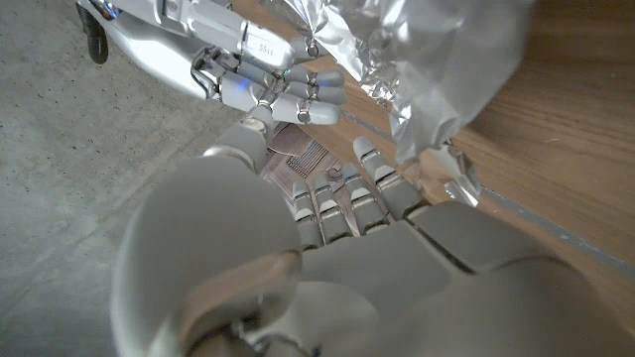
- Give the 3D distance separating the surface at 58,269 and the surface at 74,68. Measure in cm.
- Around 70.3 centimeters.
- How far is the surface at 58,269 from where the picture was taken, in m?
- Around 0.848 meters.
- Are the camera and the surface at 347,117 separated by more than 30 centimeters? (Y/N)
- Y.
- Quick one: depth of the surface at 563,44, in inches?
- Around 4.9 inches.
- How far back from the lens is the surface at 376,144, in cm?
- Around 41.6 centimeters.
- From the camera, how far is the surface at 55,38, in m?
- Around 0.598 meters.
